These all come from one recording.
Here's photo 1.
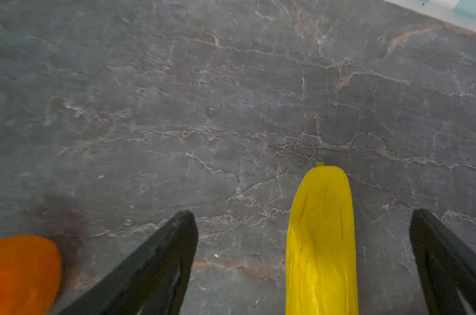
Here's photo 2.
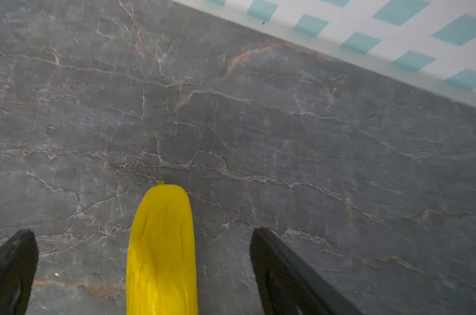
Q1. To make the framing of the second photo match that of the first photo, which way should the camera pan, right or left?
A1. Left.

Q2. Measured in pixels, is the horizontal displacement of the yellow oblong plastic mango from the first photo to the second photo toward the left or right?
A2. Left.

